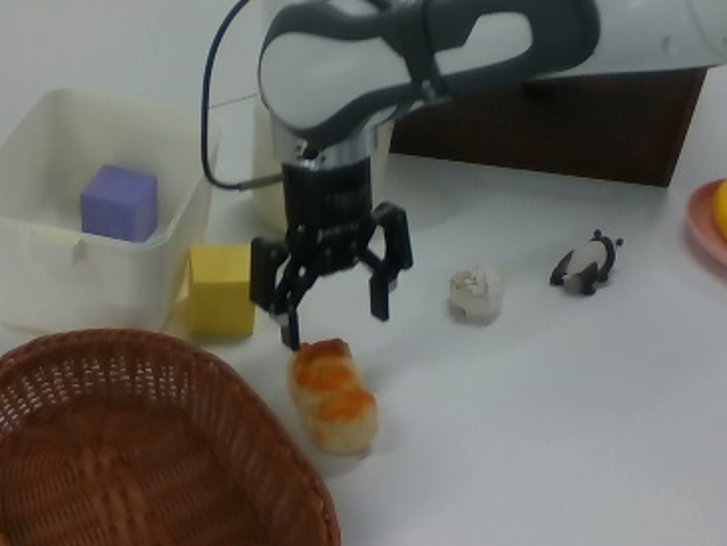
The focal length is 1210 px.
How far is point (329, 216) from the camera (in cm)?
98.6
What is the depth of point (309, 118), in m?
0.825
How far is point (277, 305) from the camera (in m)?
1.012
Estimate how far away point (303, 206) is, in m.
0.991
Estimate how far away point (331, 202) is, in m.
0.983
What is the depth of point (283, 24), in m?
0.827
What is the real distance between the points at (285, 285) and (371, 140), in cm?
15.0
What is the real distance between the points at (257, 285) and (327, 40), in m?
0.286
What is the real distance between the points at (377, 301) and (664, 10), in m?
0.457
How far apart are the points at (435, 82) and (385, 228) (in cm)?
30.4
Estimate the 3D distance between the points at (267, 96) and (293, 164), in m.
0.171
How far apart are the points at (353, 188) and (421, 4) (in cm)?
24.9
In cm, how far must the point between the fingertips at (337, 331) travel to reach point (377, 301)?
4.6
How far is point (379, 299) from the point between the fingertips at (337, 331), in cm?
4.7
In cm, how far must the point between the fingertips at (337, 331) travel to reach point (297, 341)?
4.8
